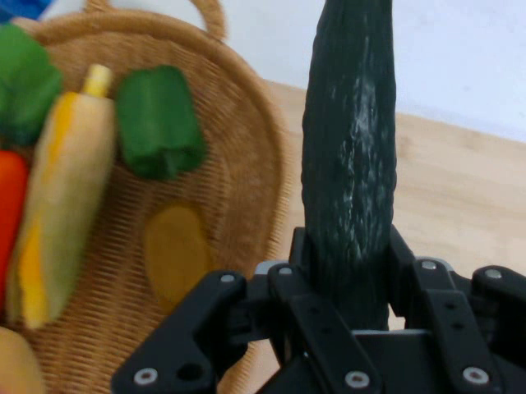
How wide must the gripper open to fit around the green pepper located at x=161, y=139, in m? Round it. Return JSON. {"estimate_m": 0.06}
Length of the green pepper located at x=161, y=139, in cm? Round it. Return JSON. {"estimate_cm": 9}
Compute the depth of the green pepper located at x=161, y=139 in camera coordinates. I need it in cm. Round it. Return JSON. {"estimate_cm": 38}
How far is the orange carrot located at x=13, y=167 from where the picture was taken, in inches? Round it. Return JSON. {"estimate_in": 15}
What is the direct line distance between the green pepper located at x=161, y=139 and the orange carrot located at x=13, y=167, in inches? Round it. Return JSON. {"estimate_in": 5}
